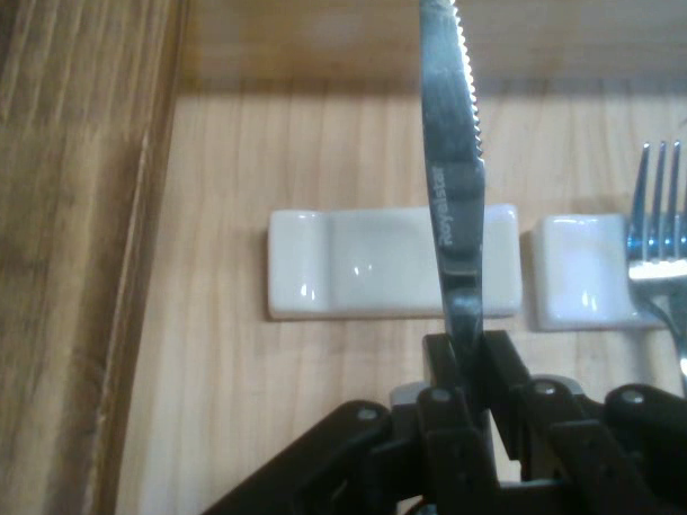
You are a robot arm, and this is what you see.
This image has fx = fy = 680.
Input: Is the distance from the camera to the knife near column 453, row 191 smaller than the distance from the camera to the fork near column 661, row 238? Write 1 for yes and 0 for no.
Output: 1
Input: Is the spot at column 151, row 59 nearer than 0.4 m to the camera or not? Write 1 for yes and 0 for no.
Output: 1
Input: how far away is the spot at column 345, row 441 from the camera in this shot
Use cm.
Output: ~12.3 cm
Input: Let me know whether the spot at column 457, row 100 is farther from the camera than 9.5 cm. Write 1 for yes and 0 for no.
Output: 1
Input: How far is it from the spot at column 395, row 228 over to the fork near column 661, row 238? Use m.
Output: ~0.101 m
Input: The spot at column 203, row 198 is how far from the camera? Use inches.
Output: ~12.1 in
